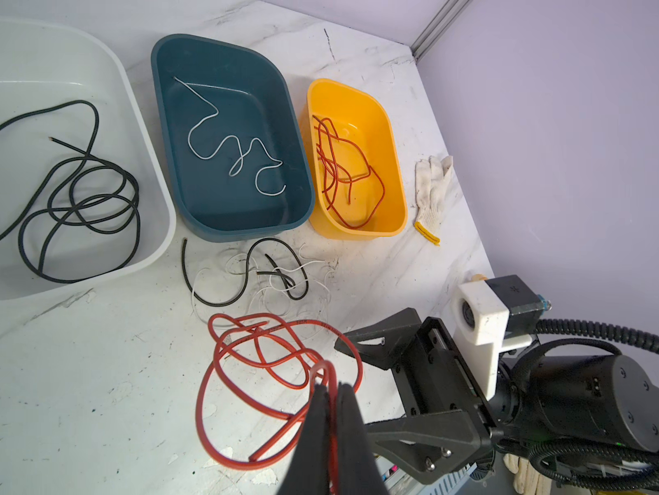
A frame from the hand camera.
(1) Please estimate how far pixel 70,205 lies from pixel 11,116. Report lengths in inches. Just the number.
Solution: 3.9
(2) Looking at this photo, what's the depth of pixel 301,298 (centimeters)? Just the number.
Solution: 38.5
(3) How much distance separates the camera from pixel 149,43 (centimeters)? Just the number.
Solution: 38.0
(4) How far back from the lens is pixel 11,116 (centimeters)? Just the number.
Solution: 28.6
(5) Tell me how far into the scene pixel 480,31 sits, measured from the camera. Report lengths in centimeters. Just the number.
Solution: 63.9
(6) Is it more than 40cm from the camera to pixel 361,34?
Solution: Yes
